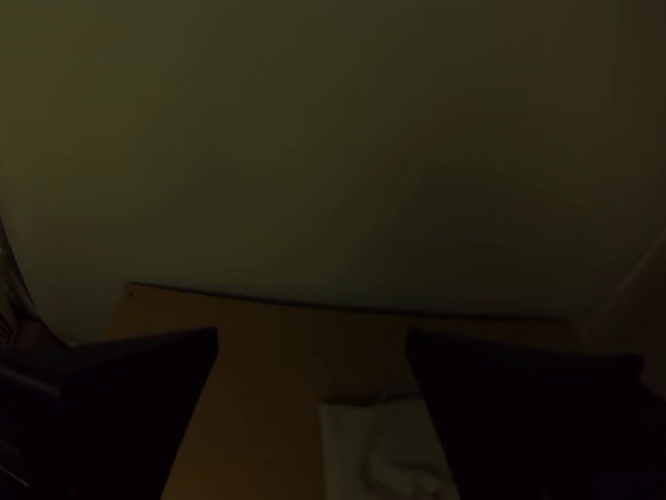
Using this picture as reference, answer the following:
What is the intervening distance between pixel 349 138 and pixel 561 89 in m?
0.376

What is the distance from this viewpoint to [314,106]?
381mm

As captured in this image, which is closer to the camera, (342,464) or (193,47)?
(193,47)

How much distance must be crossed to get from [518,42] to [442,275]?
0.464 meters

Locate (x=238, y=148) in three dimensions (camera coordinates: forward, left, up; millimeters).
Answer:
(408, 128, 139)

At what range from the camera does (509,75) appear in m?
0.363

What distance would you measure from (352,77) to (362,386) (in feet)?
1.605

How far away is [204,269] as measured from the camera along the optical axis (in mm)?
555

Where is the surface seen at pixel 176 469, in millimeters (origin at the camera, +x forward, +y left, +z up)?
(339, 221, -320)

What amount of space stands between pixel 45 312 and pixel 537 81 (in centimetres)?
121.5

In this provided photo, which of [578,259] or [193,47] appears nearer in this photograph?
[193,47]

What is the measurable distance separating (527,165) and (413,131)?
23.2cm

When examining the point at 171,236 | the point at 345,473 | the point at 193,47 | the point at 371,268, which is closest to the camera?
the point at 193,47

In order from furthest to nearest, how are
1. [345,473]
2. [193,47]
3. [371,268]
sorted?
[371,268], [345,473], [193,47]

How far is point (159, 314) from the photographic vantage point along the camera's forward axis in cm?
52.7

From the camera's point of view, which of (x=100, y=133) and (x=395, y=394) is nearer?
(x=100, y=133)

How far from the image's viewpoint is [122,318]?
492mm

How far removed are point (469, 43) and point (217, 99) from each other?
1.119ft

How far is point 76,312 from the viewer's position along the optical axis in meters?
0.607

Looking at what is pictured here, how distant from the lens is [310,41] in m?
0.323

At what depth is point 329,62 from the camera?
34.4cm

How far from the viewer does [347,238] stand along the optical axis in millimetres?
538

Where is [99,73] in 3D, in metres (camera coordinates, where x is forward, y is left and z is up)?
(0.292, 0.306, 0.240)
